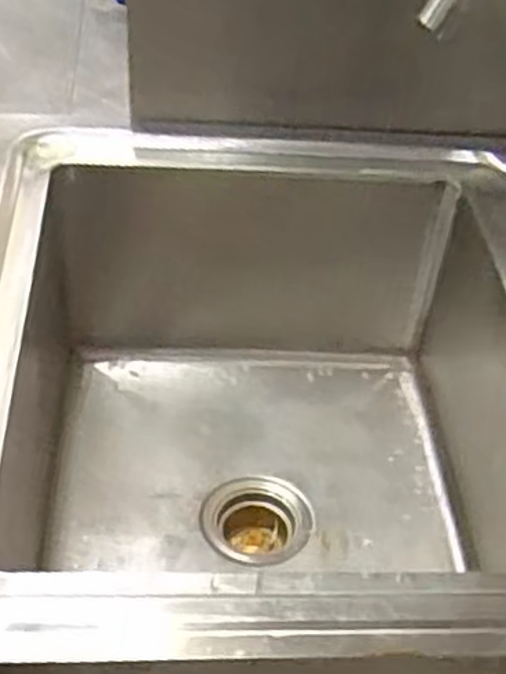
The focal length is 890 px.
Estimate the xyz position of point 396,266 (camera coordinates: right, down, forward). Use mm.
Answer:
(164, -77, 1037)

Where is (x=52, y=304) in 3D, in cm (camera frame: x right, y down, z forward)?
(-23.2, -3.5, 105.0)

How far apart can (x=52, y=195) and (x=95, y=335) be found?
196mm

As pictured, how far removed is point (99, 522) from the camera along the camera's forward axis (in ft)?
2.823

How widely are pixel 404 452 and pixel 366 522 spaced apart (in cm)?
10.5

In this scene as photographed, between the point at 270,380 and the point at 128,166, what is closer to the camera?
the point at 128,166

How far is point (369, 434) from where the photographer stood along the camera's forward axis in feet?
3.208

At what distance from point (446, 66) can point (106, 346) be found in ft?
1.583

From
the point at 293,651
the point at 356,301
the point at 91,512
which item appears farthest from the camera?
the point at 356,301

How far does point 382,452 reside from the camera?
3.143 ft

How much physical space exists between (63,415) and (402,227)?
16.70 inches

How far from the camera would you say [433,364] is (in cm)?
105.9

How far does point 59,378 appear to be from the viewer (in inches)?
38.17

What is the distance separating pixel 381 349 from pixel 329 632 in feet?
1.969

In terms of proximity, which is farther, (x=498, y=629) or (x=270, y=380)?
(x=270, y=380)

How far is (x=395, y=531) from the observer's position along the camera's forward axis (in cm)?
88.0

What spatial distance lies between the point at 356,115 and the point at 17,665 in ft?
2.285

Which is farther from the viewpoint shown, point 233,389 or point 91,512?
point 233,389

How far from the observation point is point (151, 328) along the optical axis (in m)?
1.087

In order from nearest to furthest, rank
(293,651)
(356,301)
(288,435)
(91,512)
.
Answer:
(293,651) < (91,512) < (288,435) < (356,301)

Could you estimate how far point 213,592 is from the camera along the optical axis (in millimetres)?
524

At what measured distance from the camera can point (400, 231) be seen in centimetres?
101.7

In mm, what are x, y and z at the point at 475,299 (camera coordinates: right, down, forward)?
(243, -38, 988)
